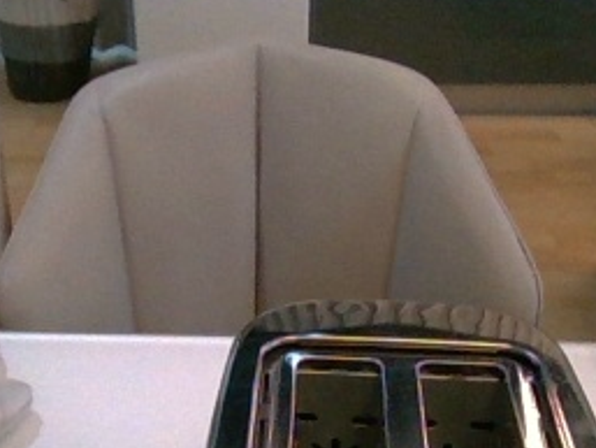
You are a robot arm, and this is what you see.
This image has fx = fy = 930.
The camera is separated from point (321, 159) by 903 mm.
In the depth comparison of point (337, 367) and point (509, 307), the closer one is point (337, 367).
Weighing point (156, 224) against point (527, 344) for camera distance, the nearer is point (527, 344).
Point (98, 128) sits 869 mm from the camera.
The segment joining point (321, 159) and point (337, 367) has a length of 512 mm.
